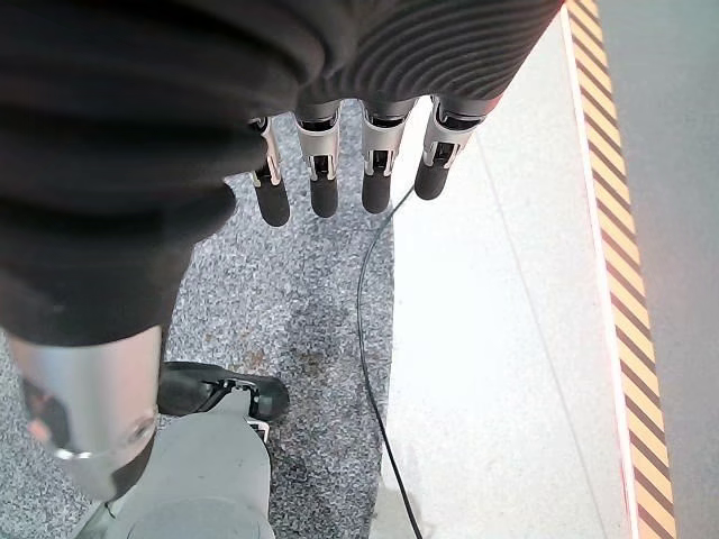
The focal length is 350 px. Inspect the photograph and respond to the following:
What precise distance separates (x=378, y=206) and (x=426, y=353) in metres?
0.44

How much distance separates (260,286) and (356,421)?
0.25 m

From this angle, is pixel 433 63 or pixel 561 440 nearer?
pixel 433 63

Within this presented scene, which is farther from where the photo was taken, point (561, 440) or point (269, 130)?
point (561, 440)

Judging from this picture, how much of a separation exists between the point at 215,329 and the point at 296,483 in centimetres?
25.2

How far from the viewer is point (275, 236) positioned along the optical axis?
562mm

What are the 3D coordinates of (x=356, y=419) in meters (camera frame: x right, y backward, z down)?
(0.024, -0.546, 0.199)

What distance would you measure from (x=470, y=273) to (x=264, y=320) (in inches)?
14.27

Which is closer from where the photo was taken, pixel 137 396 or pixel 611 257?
pixel 137 396

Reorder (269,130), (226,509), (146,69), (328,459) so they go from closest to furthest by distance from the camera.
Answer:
(146,69), (269,130), (226,509), (328,459)

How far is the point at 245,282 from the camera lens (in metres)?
0.54

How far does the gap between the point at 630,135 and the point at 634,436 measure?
60.9 centimetres

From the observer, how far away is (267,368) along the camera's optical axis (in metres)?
0.53

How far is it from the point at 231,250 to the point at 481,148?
1.646ft

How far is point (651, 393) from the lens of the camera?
2.130 ft

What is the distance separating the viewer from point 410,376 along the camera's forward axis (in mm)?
575

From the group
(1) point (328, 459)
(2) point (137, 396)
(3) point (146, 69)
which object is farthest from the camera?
(1) point (328, 459)

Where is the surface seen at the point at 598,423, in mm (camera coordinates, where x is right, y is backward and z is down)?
(450, -628, 235)

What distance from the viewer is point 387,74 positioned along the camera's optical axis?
8.9 cm

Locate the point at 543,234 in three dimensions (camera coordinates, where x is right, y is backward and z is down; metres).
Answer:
(0.380, -0.673, -0.104)

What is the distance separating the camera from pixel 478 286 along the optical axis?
24.66 inches

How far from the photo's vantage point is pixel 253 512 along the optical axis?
20.8cm

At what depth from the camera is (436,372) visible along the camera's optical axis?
1.919 feet
